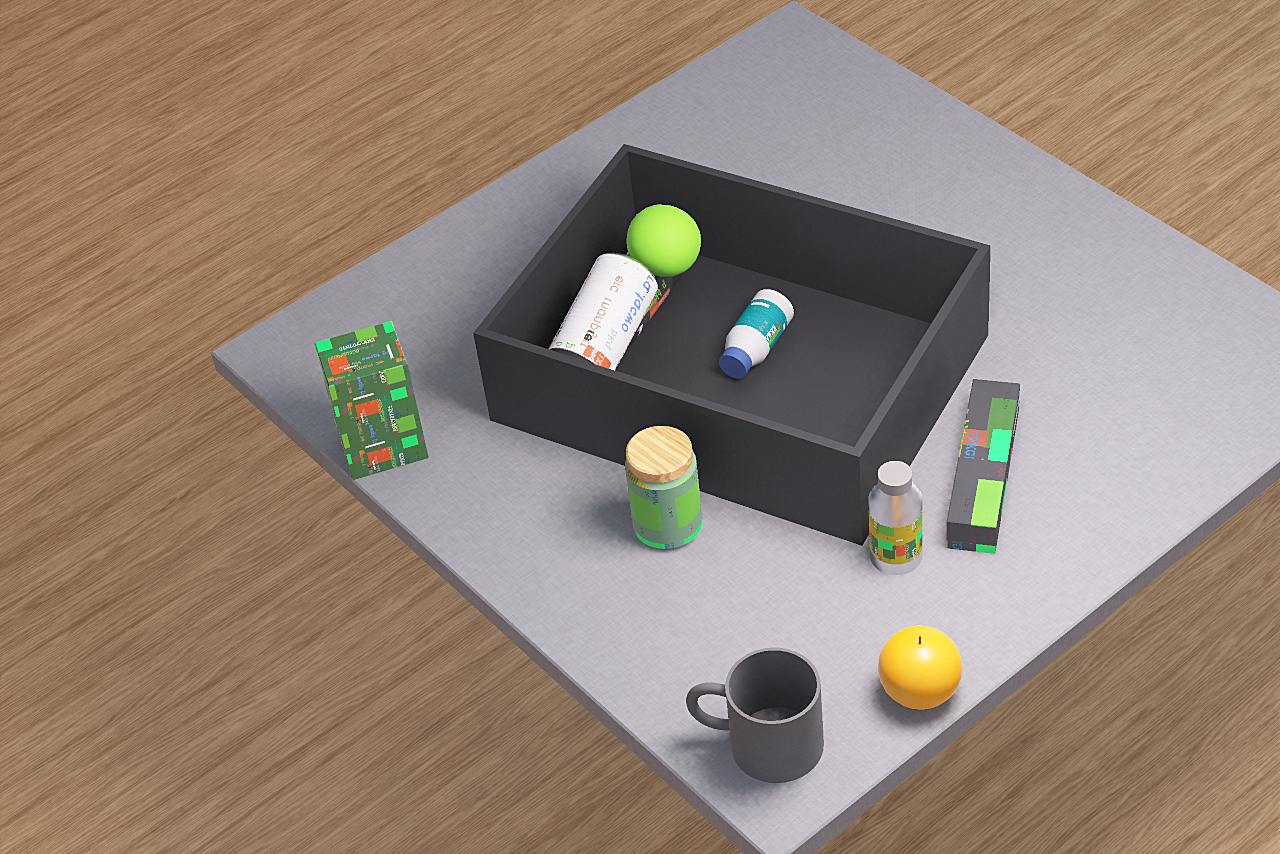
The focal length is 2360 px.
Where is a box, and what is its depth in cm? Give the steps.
Location: (983, 466)
Edge pixels: (958, 461), (1008, 469)
Apparent size = sqrt((1008 - 958)^2 + (469 - 461)^2) = 51 px
Real size ≈ 4.5 cm
Distance from the camera = focal length * real size / apparent size = 2360 * 4.5 / 51 = 208.2 cm
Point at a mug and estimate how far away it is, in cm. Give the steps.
Location: (769, 699)
Edge pixels: (736, 663), (803, 774)
Apparent size = sqrt((803 - 736)^2 + (774 - 663)^2) = 130 px
Real size ≈ 10.9 cm
Distance from the camera = focal length * real size / apparent size = 2360 * 10.9 / 130 = 197.9 cm
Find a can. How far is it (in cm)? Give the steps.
Location: (606, 311)
Edge pixels: (577, 296), (637, 327)
Apparent size = sqrt((637 - 577)^2 + (327 - 296)^2) = 68 px
Real size ≈ 6.5 cm
Distance from the camera = focal length * real size / apparent size = 2360 * 6.5 / 68 = 225.6 cm
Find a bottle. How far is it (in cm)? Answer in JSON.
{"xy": [755, 332], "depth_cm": 230.9}
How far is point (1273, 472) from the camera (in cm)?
219.8
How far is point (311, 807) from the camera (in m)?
2.768
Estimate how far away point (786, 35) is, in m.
2.703
